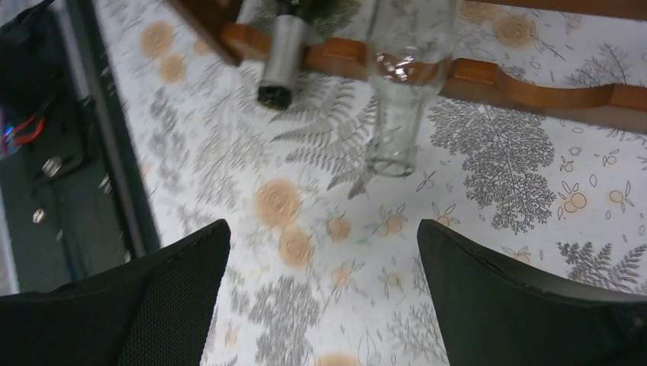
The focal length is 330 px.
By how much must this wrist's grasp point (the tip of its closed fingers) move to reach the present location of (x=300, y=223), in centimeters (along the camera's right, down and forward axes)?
(-2.0, 1.2, 12.5)

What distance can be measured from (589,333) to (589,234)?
8.98 inches

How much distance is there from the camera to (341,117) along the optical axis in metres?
0.281

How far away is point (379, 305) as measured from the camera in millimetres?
252

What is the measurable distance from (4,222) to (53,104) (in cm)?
12.9

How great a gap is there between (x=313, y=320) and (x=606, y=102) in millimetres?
253

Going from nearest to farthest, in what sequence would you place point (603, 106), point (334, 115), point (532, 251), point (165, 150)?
point (603, 106), point (532, 251), point (334, 115), point (165, 150)

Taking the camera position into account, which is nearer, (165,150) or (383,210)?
(383,210)

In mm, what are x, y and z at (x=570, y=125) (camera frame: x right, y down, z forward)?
(183, -46, 245)

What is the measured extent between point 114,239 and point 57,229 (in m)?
0.064

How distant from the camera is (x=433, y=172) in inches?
10.21

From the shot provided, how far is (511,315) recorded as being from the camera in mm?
77

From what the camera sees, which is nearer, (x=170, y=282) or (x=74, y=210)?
(x=170, y=282)

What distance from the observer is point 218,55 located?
11.35 inches

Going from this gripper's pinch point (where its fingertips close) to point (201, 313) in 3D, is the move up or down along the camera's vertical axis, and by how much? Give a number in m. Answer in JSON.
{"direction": "down", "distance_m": 0.027}

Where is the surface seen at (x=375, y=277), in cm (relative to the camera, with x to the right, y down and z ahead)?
(3.8, 7.1, 25.6)

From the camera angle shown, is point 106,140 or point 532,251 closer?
point 532,251

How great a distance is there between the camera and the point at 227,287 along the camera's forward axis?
278 mm

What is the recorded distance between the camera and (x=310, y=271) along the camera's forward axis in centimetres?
26.6

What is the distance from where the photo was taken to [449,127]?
0.262 metres

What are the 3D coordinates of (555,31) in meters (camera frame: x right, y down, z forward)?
(0.180, -0.123, 0.257)

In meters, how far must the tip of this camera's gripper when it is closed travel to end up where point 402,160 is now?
0.072

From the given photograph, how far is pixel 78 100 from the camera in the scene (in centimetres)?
33.8

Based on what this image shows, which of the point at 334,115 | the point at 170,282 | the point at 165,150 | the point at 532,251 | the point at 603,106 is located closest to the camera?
the point at 170,282

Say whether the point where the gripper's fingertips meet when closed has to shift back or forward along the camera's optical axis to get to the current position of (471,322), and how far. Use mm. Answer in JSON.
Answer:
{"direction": "back", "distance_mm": 52}

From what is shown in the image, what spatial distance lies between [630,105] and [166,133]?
1.177 feet

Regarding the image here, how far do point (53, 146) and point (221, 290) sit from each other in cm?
22.9
